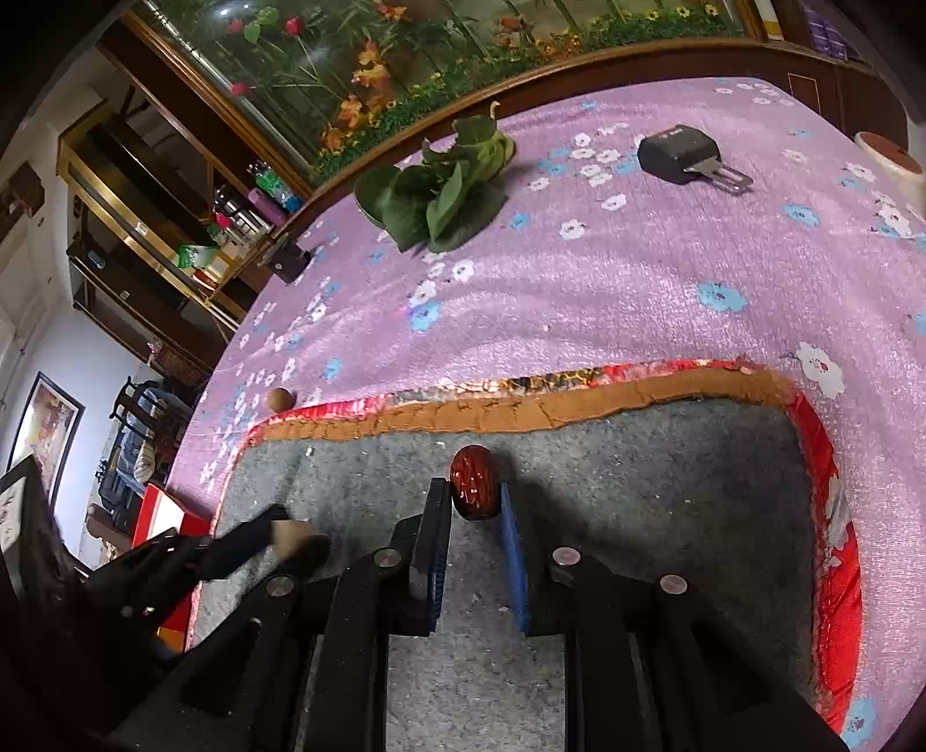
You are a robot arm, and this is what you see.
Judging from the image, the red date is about 2.6 cm long.
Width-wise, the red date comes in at 1.7 cm.
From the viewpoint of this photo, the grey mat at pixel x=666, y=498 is 9.7 cm away.
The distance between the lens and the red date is 11.7 cm.
